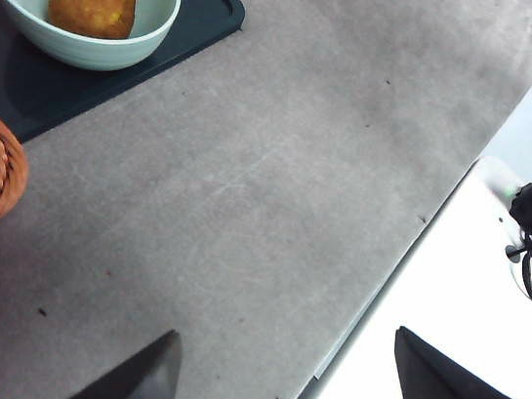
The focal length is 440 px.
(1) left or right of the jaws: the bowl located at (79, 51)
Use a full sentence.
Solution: To line up with the bowl located at (79, 51), the gripper must shift left.
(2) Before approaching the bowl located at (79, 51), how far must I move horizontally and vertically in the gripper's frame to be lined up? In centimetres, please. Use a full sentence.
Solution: The in-plane displacement from the gripper axis to the bowl located at (79, 51) amounts to 13.6 cm to the left and 8.1 cm up.
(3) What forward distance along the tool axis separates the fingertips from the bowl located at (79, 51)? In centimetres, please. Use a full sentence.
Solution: Counting only the direction the gripper points, the bowl located at (79, 51) is ahead of the jaw tips by 20.5 cm.
